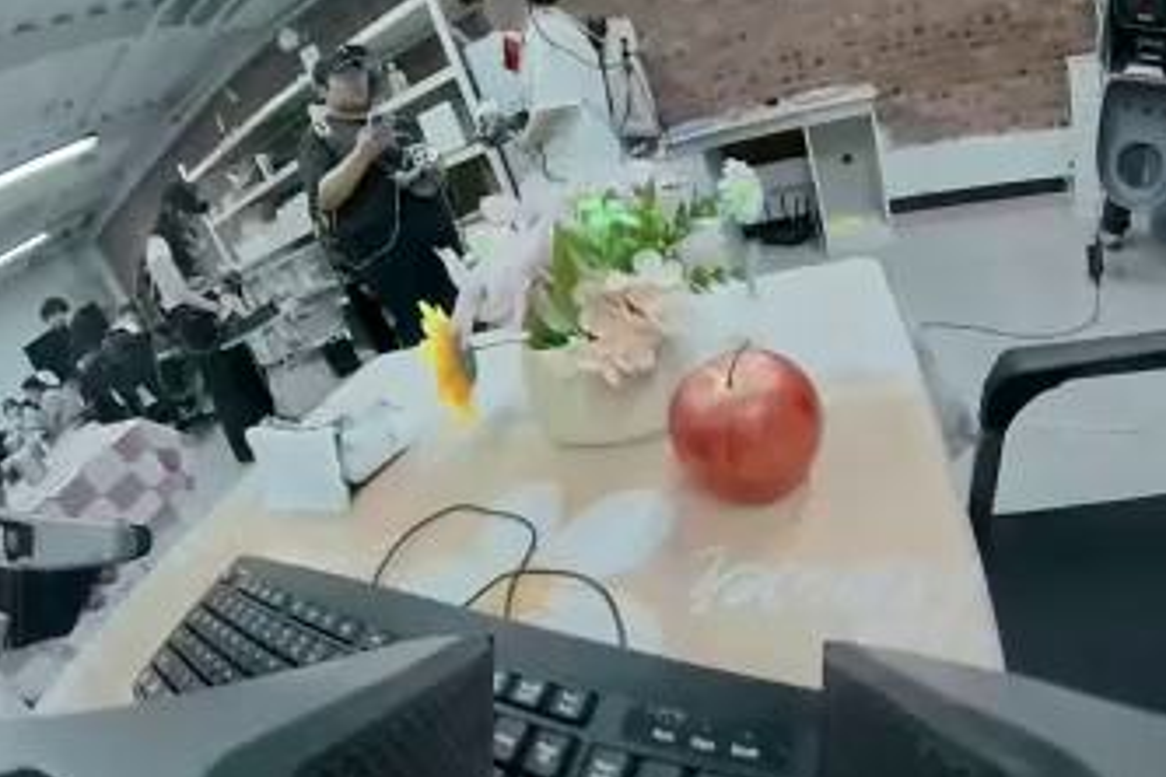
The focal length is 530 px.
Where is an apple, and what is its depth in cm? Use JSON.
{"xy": [747, 421], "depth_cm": 24.6}
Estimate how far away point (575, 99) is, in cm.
160.9
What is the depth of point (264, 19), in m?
2.868
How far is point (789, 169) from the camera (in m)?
2.833
